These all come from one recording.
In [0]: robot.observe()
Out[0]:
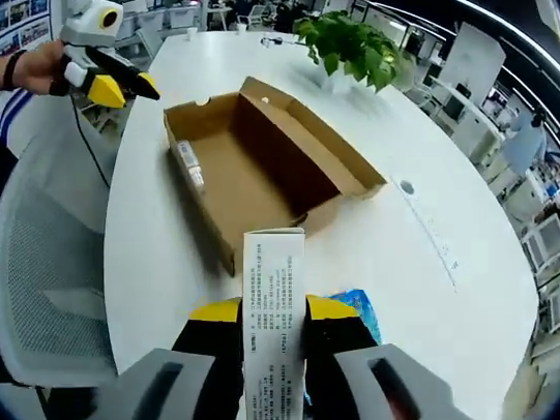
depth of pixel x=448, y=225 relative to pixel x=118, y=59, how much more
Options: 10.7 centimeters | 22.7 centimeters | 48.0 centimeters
22.7 centimeters

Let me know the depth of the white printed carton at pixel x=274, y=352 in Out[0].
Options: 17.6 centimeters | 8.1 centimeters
8.1 centimeters

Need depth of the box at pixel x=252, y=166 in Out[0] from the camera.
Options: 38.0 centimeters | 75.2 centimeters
38.0 centimeters

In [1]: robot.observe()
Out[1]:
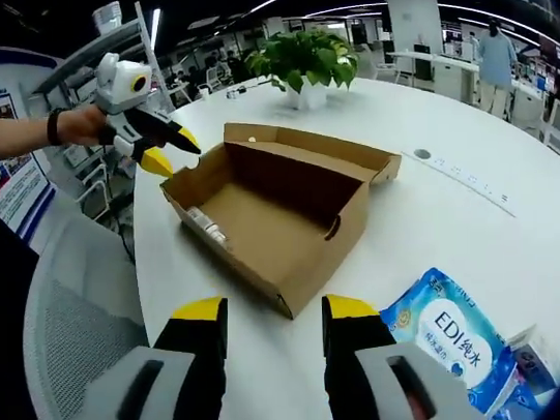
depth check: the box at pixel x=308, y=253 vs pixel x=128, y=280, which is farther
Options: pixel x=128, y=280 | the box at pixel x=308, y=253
pixel x=128, y=280

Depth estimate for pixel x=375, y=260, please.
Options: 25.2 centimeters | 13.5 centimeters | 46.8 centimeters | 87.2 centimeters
25.2 centimeters

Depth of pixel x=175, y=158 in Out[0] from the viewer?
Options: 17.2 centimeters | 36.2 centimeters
36.2 centimeters

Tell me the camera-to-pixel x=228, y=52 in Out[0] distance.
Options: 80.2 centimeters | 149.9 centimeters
80.2 centimeters

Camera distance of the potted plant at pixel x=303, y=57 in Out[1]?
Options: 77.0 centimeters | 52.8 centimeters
52.8 centimeters

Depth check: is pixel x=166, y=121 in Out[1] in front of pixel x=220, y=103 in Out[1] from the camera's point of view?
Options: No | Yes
Yes

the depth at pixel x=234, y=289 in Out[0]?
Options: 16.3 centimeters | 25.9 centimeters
25.9 centimeters

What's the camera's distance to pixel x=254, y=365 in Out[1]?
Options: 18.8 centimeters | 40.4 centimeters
18.8 centimeters

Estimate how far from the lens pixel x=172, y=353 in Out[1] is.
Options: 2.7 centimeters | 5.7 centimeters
5.7 centimeters

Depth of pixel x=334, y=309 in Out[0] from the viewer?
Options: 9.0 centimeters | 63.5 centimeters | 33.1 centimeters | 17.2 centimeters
9.0 centimeters

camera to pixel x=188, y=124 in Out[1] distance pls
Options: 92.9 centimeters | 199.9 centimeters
92.9 centimeters

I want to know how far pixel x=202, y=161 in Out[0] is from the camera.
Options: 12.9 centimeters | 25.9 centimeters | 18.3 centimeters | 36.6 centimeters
36.6 centimeters

